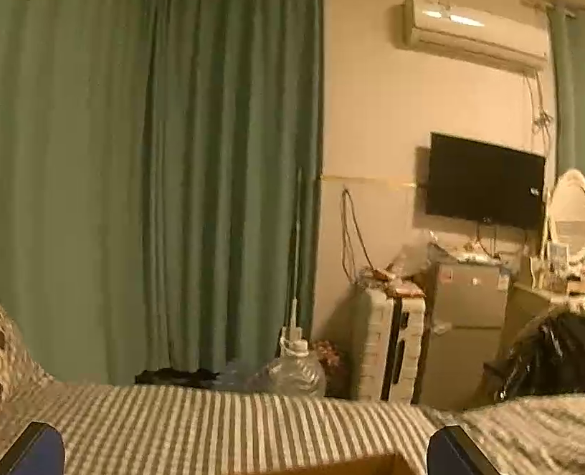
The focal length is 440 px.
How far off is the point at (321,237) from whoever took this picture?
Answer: 236.0 cm
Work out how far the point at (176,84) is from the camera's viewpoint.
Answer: 231.0 cm
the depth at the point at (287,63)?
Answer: 230.5 cm
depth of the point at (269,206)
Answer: 235.6 cm
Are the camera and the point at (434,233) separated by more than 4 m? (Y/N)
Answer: N
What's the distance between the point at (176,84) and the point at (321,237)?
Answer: 117.0 cm
